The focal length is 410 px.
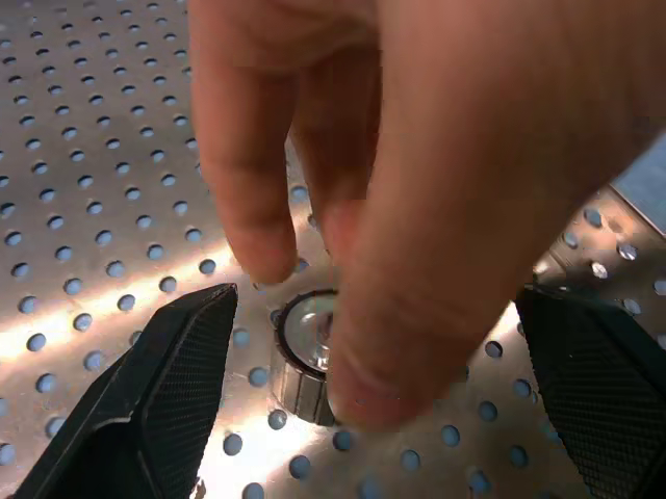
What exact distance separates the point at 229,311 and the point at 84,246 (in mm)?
113

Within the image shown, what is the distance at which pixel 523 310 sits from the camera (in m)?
0.097

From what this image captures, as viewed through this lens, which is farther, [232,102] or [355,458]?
[355,458]

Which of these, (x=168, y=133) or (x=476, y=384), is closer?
(x=476, y=384)

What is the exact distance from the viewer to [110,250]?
0.176 metres

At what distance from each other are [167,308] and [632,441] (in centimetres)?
8.3

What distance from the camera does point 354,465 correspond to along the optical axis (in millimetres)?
135

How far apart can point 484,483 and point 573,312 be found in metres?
0.086

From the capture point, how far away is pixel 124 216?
18.3 cm

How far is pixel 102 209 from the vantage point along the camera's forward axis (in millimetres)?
184

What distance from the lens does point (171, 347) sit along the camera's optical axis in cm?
6.8

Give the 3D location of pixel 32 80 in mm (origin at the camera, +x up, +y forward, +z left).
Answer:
(92, 225, 163)

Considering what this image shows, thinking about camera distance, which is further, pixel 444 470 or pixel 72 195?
pixel 72 195

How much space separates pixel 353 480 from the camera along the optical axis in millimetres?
134

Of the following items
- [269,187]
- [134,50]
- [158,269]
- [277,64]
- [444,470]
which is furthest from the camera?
[134,50]

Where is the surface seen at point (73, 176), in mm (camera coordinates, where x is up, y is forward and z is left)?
(34, 193, 120)

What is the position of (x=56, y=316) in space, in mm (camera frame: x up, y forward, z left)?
(-27, 161, 107)

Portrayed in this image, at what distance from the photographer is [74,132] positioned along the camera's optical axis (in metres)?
0.212

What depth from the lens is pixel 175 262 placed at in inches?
6.84

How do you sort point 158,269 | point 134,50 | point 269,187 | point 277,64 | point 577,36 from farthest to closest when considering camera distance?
point 134,50 → point 158,269 → point 269,187 → point 277,64 → point 577,36

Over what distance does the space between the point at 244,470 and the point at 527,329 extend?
0.323 feet

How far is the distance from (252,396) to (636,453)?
0.112 m

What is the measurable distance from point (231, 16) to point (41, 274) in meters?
0.155
